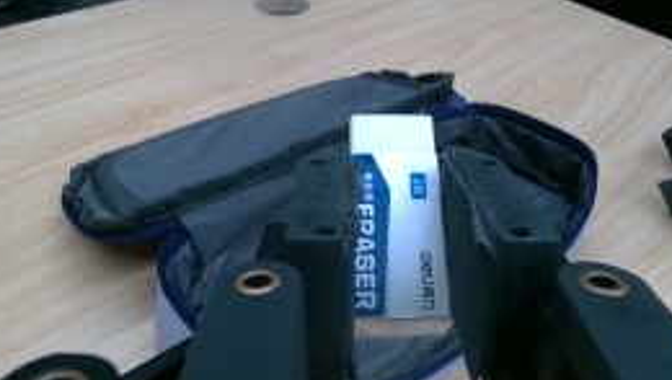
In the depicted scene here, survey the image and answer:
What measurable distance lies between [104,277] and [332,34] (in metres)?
0.29

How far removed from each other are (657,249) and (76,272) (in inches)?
11.68

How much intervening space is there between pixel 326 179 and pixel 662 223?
11.42 inches

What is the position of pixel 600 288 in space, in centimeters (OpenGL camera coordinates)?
(3.3, -1.2, -7.0)

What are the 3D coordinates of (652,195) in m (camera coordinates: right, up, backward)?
(0.189, -0.003, -0.332)

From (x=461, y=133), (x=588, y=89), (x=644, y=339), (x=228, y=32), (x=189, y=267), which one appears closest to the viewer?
(x=644, y=339)

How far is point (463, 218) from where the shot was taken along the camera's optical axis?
8.9 centimetres

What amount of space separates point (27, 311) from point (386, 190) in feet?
0.67

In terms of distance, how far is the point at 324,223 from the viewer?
8.0cm

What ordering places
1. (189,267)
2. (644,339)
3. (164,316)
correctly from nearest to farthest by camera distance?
(644,339), (164,316), (189,267)

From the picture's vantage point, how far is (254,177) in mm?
263

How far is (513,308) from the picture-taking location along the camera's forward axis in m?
0.08

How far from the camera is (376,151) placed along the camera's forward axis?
0.12 meters

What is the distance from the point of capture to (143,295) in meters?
0.26

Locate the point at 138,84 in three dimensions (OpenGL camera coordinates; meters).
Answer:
(-0.139, 0.075, -0.391)

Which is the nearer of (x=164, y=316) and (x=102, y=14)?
(x=164, y=316)

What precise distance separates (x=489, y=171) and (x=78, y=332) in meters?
0.21

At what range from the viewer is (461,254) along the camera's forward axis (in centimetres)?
9.1

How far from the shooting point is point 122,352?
0.24 m

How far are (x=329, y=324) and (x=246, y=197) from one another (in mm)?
190

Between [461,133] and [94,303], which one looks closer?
[94,303]

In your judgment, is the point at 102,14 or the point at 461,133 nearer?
the point at 461,133

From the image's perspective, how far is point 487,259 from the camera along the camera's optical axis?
0.254ft
